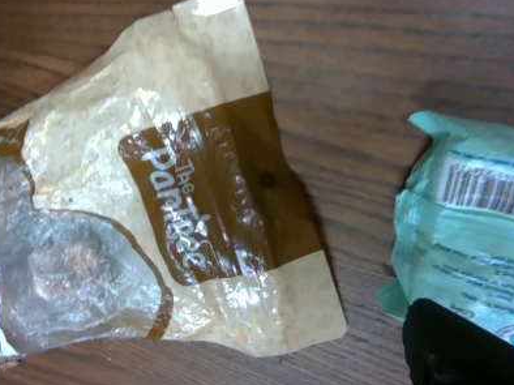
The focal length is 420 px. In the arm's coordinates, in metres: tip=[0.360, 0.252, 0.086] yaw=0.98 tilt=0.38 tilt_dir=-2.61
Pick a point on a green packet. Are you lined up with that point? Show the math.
Green packet: pixel (512, 251)
Where the gripper would land: (281, 199)
Offset right in the image ≈ 0.075 m
Offset up in the image ≈ -0.002 m
Image right, in the arm's axes = (cos(yaw), sin(yaw)) = (cos(0.98), sin(0.98)) = (0.557, 0.830)
Image up, in the arm's axes = (-sin(yaw), cos(yaw)) = (-0.830, 0.557)
Move = offset right × image right + offset up × image up = 0.075 × (0.557, 0.830) + (-0.002) × (-0.830, 0.557) = (0.043, 0.061) m
Goal = tip + move = (0.360, 0.252) + (0.043, 0.061) = (0.403, 0.313) m
Length of the move = √(0.043² + 0.061²) = 0.075 m
Lined up (within 0.02 m)? 0.075 ≥ 0.02, so no
